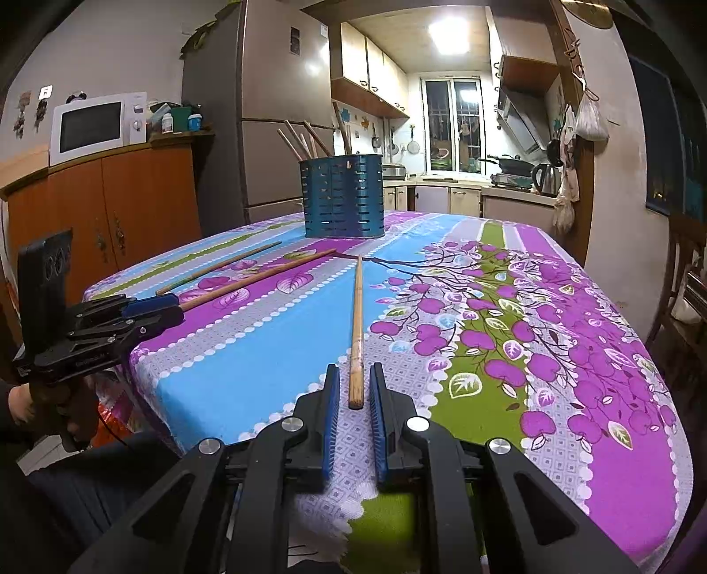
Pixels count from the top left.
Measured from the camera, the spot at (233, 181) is 0.916 meters away.
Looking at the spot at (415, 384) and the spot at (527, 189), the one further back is the spot at (527, 189).
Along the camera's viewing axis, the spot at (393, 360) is 0.146 meters out.
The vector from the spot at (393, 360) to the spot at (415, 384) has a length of 0.023 meters.
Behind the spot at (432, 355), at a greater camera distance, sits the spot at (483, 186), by 2.282 meters.
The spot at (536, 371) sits 0.122 meters from the camera.
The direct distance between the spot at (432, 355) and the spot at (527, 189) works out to 2.065 meters.
